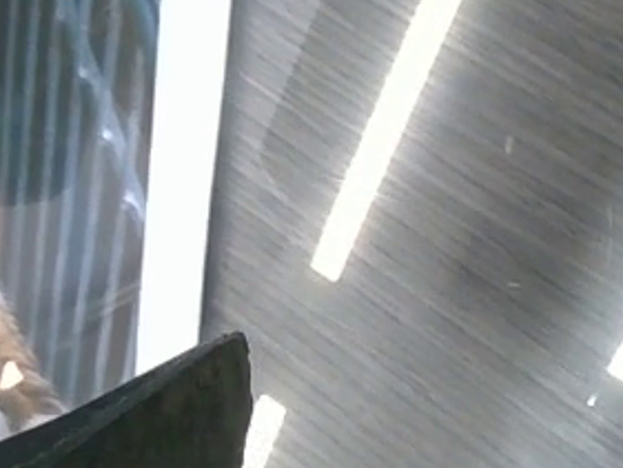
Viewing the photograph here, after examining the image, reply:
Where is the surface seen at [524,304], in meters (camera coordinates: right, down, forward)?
(0.037, 0.012, 0.163)

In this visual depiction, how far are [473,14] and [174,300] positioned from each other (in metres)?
0.092

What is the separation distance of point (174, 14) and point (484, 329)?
0.083 metres

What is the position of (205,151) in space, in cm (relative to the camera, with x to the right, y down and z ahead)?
(-1.9, -1.6, 19.7)

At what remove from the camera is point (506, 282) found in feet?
0.539

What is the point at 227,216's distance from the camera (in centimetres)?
19.9

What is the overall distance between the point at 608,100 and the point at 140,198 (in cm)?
10.3

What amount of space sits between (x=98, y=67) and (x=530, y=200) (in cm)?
9.6

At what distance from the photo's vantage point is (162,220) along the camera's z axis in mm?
207

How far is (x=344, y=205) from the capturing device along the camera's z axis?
18.1cm

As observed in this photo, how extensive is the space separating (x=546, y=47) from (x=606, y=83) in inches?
0.45

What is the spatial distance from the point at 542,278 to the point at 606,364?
18 millimetres

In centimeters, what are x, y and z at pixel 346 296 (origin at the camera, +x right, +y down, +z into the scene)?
(0.8, 1.2, 18.6)

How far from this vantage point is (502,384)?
0.170 meters

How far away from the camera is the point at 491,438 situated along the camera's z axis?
175 mm

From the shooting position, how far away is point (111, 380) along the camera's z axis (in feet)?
0.752

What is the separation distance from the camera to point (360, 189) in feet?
0.584

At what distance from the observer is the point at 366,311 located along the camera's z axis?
0.184 meters
